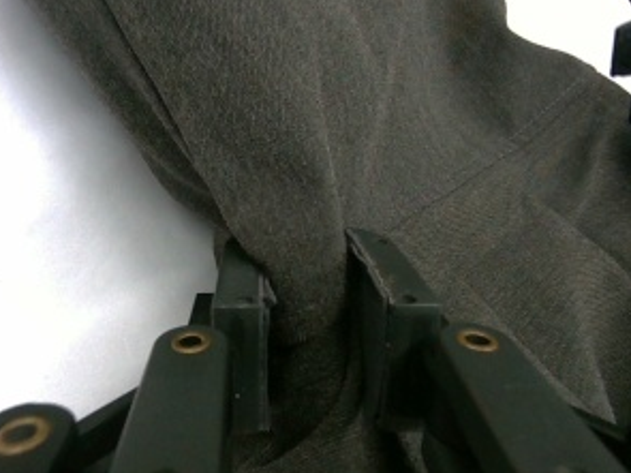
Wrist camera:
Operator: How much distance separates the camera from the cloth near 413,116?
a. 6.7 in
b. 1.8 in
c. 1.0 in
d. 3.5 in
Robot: a. 6.7 in
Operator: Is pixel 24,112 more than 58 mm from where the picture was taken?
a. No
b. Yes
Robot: b. Yes
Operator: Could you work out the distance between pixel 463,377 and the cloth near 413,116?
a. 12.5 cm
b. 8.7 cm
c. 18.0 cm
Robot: a. 12.5 cm
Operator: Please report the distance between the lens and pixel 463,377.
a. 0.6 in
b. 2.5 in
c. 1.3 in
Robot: b. 2.5 in
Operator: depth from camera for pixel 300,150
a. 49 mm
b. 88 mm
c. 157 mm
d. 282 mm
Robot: b. 88 mm
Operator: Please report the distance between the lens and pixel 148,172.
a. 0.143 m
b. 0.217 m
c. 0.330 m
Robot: a. 0.143 m
